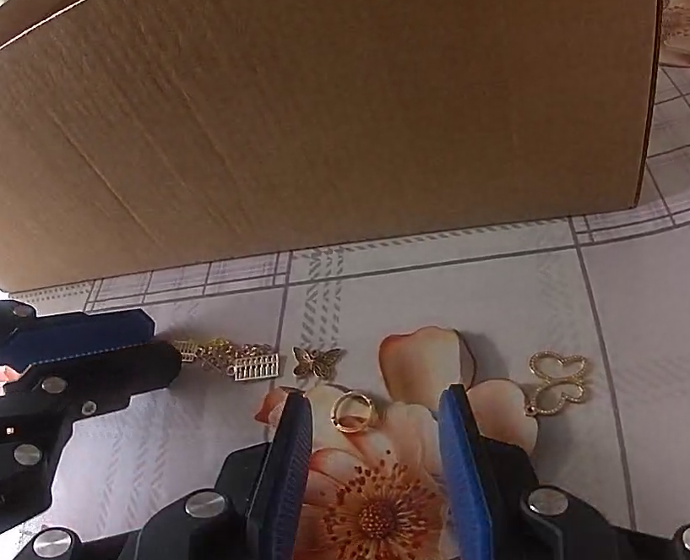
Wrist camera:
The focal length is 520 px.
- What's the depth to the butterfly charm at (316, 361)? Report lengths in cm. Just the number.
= 16.0
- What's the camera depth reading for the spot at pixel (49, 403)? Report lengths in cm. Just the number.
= 12.3
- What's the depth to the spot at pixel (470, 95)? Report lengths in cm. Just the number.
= 12.6
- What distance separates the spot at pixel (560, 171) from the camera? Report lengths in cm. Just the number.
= 14.6
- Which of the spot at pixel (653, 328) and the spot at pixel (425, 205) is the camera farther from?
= spot at pixel (425, 205)
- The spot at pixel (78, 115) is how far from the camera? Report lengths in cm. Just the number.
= 13.8
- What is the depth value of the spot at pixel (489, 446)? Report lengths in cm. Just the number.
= 9.5
